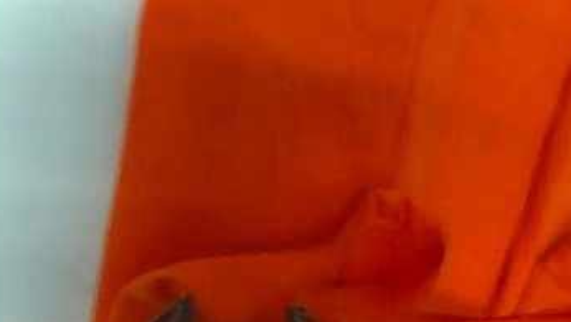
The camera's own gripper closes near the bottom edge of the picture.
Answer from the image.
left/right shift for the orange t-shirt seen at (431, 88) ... Right 0.06 m
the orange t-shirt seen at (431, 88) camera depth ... 0.22 m
